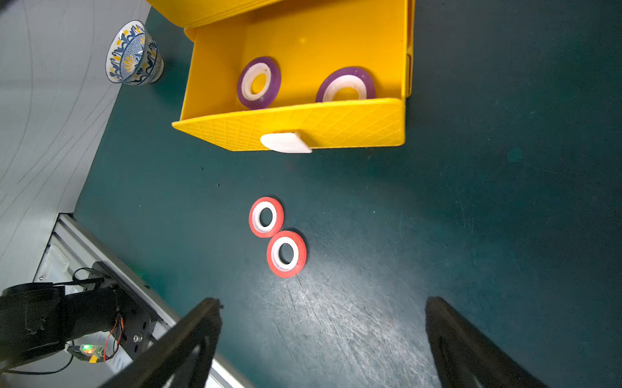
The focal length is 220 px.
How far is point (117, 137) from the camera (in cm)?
47.6
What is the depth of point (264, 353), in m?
0.273
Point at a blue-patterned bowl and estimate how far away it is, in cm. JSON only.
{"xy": [132, 43], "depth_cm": 44.8}
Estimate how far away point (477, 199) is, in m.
0.219
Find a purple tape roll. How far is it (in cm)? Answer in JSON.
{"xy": [262, 65], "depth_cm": 23.1}
